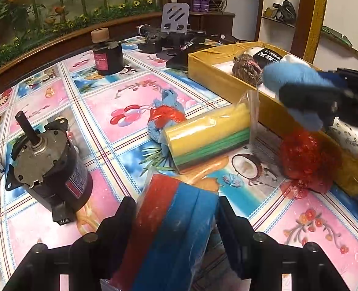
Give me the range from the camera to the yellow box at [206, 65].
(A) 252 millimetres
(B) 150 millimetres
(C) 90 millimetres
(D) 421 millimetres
(A) 252 millimetres
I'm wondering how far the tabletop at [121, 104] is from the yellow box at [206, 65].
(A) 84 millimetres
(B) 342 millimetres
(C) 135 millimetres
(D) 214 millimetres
(C) 135 millimetres
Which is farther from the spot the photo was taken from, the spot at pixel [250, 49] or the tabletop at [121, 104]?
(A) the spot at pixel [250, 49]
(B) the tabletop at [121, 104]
(A) the spot at pixel [250, 49]
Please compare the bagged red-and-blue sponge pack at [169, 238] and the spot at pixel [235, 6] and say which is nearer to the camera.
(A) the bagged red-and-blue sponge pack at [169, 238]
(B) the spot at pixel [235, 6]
(A) the bagged red-and-blue sponge pack at [169, 238]
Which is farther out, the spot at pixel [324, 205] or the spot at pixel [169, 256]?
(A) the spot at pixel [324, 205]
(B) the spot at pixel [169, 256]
(A) the spot at pixel [324, 205]
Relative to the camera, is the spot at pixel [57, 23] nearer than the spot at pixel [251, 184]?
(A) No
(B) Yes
(A) No
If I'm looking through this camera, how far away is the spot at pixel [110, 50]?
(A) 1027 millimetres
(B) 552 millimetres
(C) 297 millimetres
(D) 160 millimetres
(C) 297 millimetres
